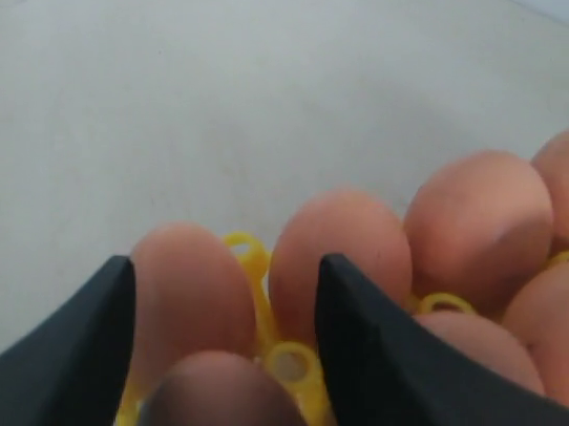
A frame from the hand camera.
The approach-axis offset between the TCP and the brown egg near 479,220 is 1.4 in.
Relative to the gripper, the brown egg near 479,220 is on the right.
